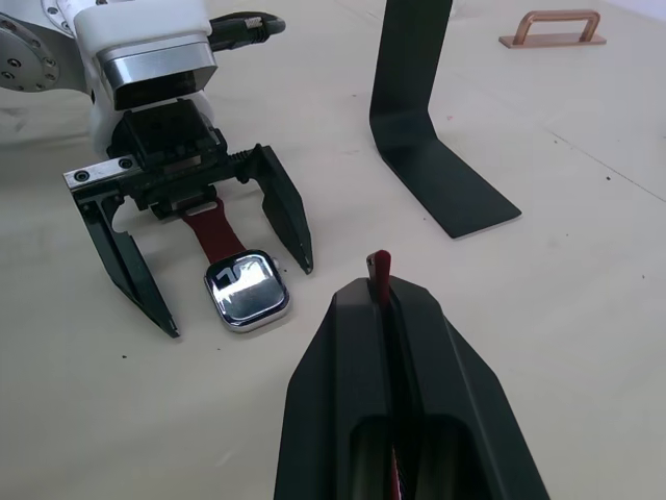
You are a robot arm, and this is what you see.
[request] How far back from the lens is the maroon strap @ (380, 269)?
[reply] about 3 inches
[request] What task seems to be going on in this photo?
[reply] Two robot grippers seem to be handling a smartwatch and its band, perhaps attaching or removing the strap.
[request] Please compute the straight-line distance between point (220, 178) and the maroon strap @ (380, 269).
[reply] about 7 inches
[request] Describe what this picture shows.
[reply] Two dark robot grippers work over a pale surface, one holding something dark red in its closed jaws and the other positioned over a smartwatch with a dark red strap, with a bent black stand and a copper-coloured handle behind them.
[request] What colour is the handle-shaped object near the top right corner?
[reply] It is a copper or rose-gold colour.
